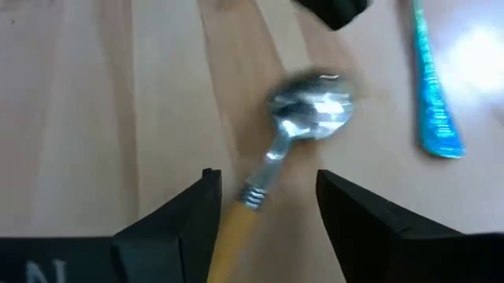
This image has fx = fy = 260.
(1) How far is the orange handle at (235, 224) from the end of the gripper fingers (mm)?
Solution: 25
